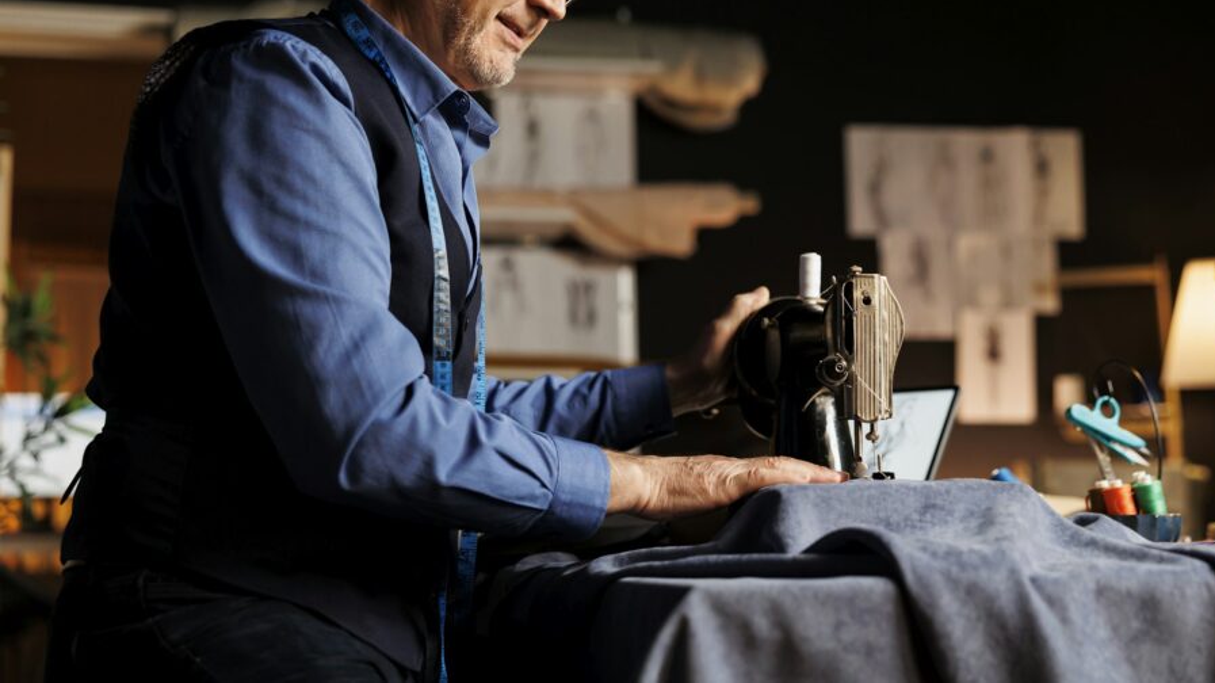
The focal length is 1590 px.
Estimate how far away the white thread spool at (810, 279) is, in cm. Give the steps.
Edges: (810, 251), (810, 300)
True size parallel to the image plane: about 6.0 cm
Size in pixels = 300 - 251 = 49 px
Depth = focal length * true size / size in pixels = 1590 * 6.0 / 49 = 194.7 cm
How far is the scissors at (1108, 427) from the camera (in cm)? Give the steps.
Edges: (1066, 408), (1149, 464)
True size parallel to the image plane: about 13.7 cm
Size in pixels = sqrt((1149 - 1066)^2 + (464 - 408)^2) = 100 px
Depth = focal length * true size / size in pixels = 1590 * 13.7 / 100 = 217.8 cm
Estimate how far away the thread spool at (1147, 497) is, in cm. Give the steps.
Edges: (1145, 472), (1154, 516)
True size parallel to the image plane: about 5.7 cm
Size in pixels = sqrt((1154 - 1145)^2 + (516 - 472)^2) = 45 px
Depth = focal length * true size / size in pixels = 1590 * 5.7 / 45 = 201.4 cm
